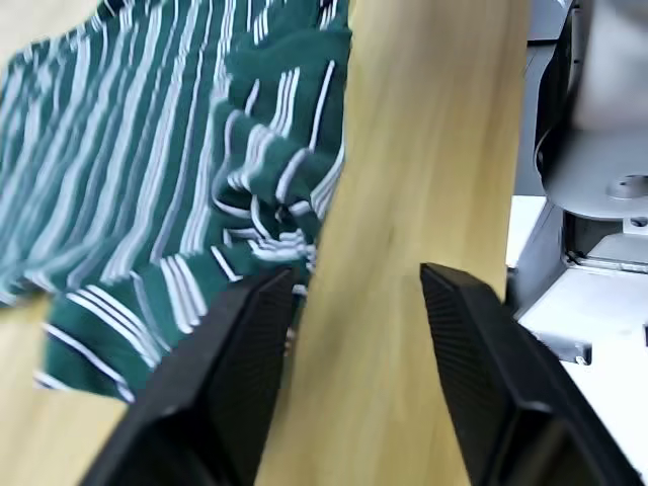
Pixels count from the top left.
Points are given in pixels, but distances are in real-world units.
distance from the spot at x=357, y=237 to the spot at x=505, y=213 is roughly 58 mm
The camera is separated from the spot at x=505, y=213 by 120 mm.
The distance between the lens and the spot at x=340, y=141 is 151 mm.
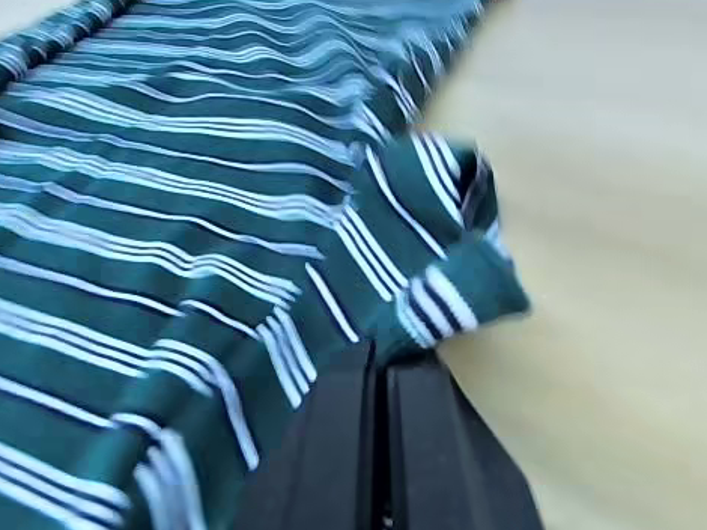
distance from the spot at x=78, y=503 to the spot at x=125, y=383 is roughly 26 mm
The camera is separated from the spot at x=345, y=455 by 64 mm.
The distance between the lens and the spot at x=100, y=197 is 172 mm.
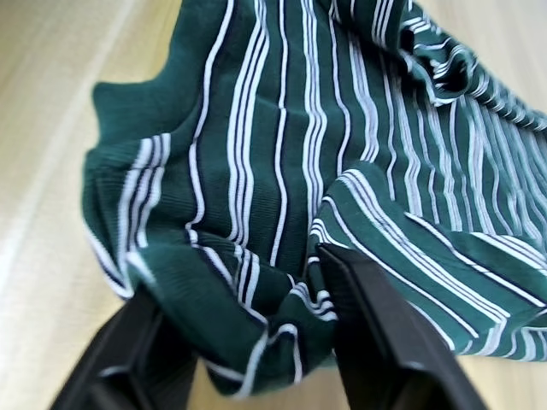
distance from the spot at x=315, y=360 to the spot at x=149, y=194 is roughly 68 mm
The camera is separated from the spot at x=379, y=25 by 161 mm.
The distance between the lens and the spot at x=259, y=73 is 124 mm.
